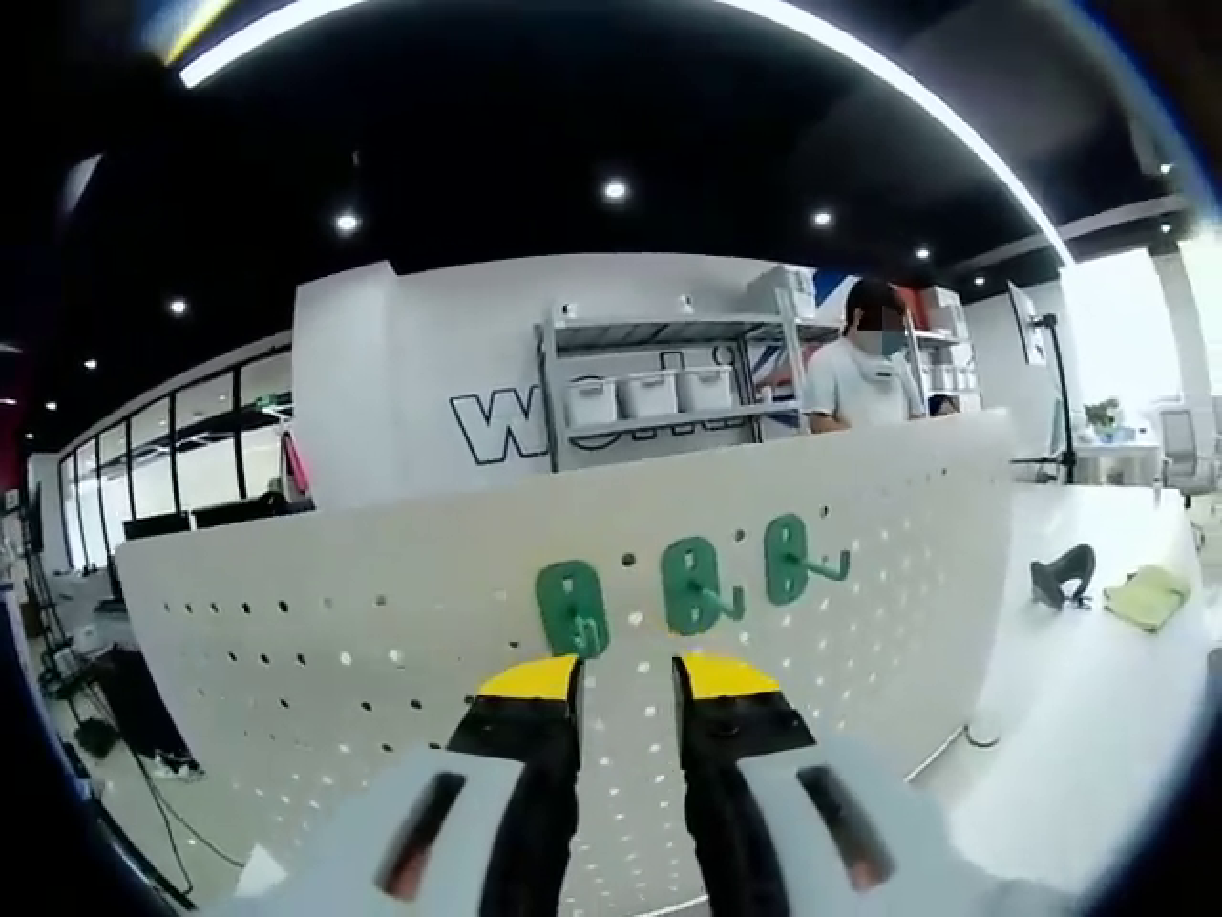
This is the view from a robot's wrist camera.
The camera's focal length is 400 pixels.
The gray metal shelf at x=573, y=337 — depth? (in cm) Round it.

215

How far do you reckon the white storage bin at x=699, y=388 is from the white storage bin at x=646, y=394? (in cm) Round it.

30

